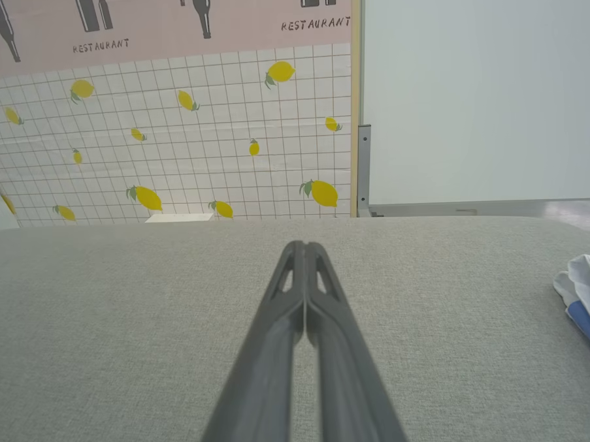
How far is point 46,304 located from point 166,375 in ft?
0.64

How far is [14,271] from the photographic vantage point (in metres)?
0.42

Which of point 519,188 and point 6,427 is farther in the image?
point 519,188

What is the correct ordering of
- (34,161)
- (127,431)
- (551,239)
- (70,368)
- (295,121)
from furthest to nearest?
(34,161) → (295,121) → (551,239) → (70,368) → (127,431)

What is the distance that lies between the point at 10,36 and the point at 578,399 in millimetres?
1372

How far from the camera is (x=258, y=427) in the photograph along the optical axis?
0.06 meters

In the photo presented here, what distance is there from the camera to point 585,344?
26.3 cm

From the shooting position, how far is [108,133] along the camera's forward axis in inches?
38.67

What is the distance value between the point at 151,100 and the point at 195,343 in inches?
33.32

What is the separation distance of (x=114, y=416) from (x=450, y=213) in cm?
114.3

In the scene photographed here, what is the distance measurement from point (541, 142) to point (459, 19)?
0.46m

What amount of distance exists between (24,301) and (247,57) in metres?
0.74

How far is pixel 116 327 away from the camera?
312 millimetres

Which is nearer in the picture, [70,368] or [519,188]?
[70,368]

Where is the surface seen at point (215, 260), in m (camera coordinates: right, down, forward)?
(-0.098, 0.049, 0.404)

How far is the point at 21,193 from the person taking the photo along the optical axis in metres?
1.13

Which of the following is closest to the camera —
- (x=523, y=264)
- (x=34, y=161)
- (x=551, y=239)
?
(x=523, y=264)

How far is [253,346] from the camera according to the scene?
0.233 ft

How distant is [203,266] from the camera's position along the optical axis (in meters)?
0.39

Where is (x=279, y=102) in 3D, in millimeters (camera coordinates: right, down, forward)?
(-41, -325, 889)

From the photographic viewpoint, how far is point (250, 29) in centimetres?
82.0

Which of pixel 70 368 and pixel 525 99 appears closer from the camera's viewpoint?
pixel 70 368

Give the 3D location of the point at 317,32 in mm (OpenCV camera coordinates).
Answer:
(59, -472, 807)
